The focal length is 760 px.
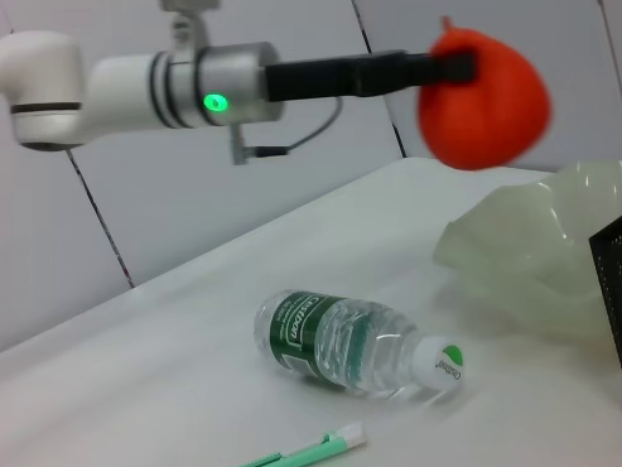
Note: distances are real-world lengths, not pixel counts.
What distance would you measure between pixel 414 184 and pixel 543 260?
0.349m

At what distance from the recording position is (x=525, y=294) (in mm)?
474

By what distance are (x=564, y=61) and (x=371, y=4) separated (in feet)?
1.054

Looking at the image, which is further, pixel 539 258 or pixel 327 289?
pixel 327 289

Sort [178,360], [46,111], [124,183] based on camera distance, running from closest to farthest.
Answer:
[46,111] < [178,360] < [124,183]

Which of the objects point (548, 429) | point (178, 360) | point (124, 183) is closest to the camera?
point (548, 429)

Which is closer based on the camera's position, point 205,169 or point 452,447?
point 452,447

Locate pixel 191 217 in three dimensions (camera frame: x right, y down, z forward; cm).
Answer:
(-15.2, -2.0, 97.7)

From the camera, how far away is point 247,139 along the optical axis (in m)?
0.984

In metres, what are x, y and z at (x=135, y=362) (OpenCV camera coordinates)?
(-0.162, 0.120, 0.723)

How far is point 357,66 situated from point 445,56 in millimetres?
56

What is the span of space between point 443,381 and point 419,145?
0.602 meters

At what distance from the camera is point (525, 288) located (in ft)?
1.536

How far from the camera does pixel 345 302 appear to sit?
0.536 m

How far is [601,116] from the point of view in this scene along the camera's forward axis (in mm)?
711

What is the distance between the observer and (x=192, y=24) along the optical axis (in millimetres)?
529

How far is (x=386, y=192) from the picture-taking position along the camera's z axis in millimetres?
945

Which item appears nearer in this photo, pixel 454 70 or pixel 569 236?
pixel 454 70

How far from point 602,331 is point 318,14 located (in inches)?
24.90

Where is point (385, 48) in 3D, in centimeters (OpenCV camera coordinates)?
(9.6, -24.0, 98.1)

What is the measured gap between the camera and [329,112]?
101.9 centimetres

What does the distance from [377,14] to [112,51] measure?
328 millimetres

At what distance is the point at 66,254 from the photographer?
3.040 ft
